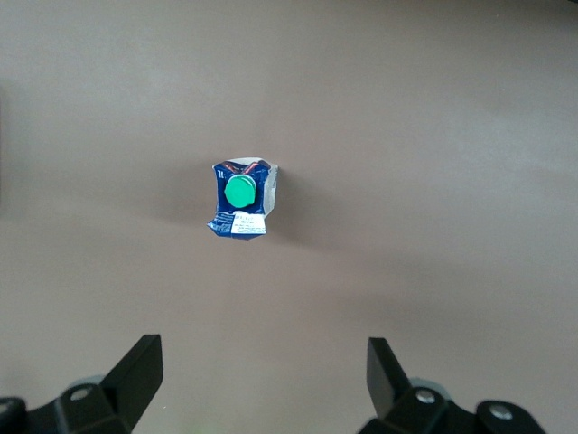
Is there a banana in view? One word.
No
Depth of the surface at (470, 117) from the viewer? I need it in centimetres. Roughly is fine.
about 54 cm
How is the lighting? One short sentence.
The lighting is soft and somewhat dim, with faint shadows.
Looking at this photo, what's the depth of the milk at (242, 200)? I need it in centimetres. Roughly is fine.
about 36 cm
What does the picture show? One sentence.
A small dark blue and white carton with a green cap sits on a plain beige surface, with two black gripper fingers at the bottom edge.
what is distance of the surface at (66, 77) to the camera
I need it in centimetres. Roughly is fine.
about 53 cm
